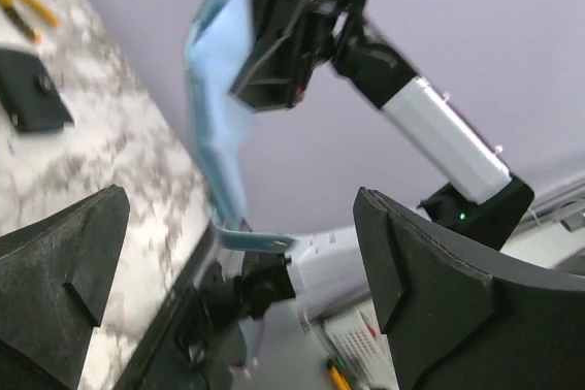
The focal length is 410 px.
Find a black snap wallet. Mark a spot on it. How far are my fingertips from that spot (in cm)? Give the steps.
Where the fingertips would meet: at (239, 198), depth ≈ 14.9 cm
Black snap wallet: at (24, 88), depth ≈ 45.5 cm
Ahead = object depth - fingertip depth = 45.5 - 14.9 = 30.6 cm
Right of the fingertips ≈ -25.9 cm
Down from the fingertips ≈ -8.6 cm
Straight-line distance = √(ahead² + right² + down²) = √(30.6² + (-25.9)² + (-8.6)²) = 41.0 cm
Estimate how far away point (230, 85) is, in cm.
29.3
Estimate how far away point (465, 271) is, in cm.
7.4
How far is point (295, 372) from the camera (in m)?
0.733
